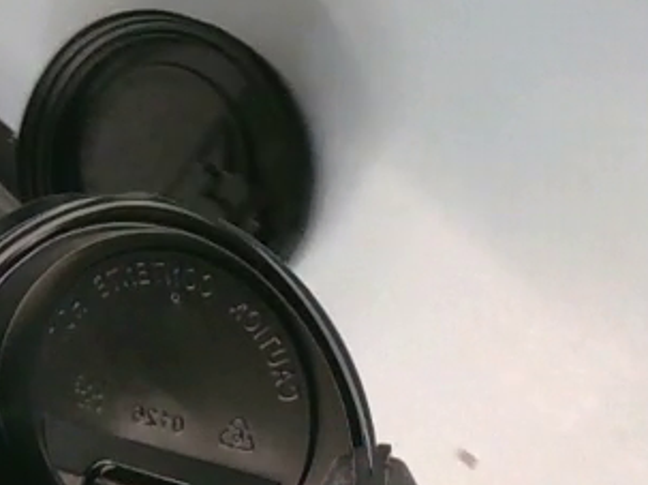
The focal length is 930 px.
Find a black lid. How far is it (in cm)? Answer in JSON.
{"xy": [161, 110], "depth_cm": 27.7}
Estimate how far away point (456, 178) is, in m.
0.27
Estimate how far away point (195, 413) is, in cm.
16.7
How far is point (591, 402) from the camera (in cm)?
27.4
